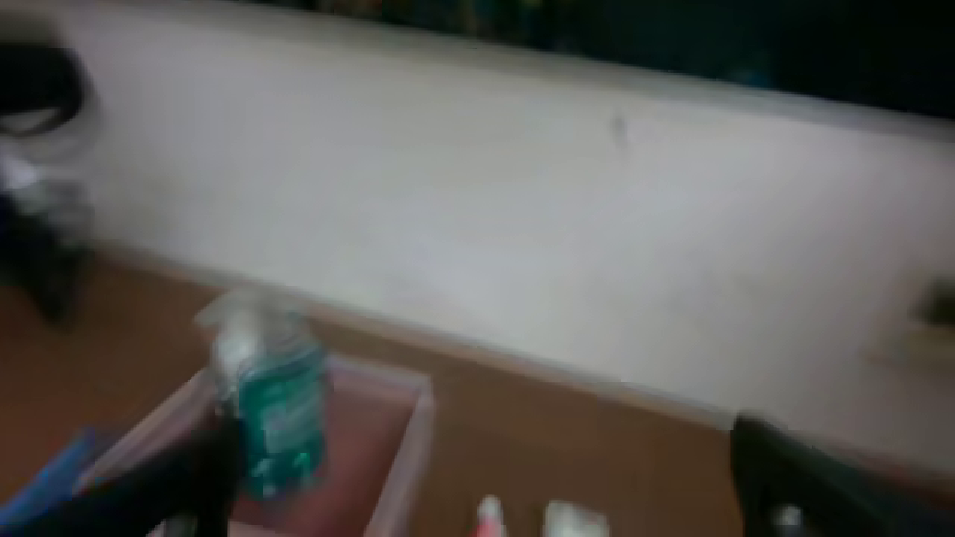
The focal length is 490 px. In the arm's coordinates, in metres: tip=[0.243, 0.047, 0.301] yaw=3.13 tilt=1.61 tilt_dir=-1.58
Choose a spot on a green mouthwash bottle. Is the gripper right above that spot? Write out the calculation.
Green mouthwash bottle: at (266, 367)
Where the gripper would land: below the image
Gap right in the image ≈ -0.139 m
Gap up in the image ≈ 0.249 m
Image right, in the arm's axes = (cos(yaw), sin(yaw)) = (cos(3.13), sin(3.13)) = (-1.000, 0.012)
Image up, in the arm's axes = (-sin(yaw), cos(yaw)) = (-0.012, -1.000)
Move = gap right · image right + gap up · image up = -0.139 · (-1.000, 0.012) + 0.249 · (-0.012, -1.000) = (0.136, -0.251) m
Goal = tip + move = (0.243, 0.047) + (0.136, -0.251) = (0.379, -0.204) m
Length of the move = √(0.136² + (-0.251)²) = 0.285 m
Lined up (within 0.02 m)? 0.285 ≥ 0.02, so no
